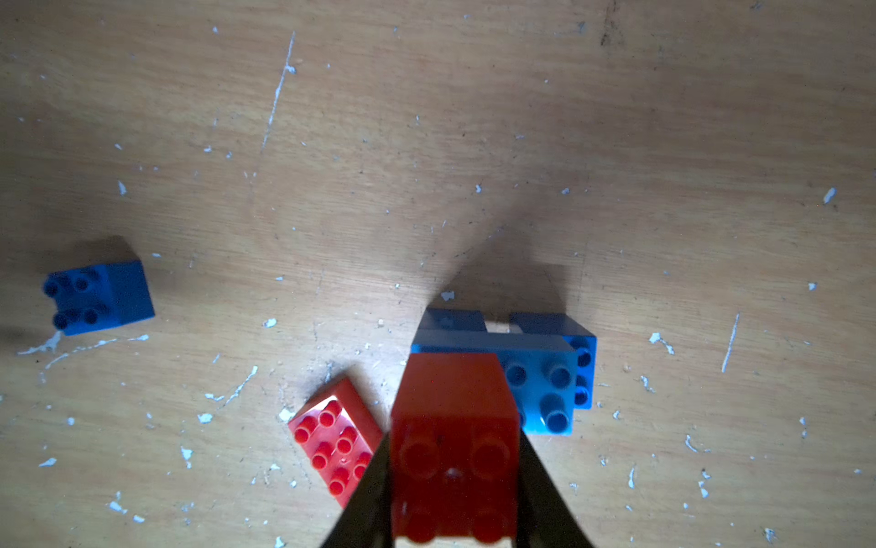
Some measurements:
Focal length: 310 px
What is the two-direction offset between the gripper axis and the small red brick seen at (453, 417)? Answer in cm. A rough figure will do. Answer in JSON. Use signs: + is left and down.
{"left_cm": 0, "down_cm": -3}
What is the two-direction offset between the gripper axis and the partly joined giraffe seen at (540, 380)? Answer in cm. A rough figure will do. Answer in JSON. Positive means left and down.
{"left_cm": -4, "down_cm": 0}
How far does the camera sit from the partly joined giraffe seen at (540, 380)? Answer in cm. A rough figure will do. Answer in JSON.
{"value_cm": 11}
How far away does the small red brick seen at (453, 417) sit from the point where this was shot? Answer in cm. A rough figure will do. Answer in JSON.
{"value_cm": 7}
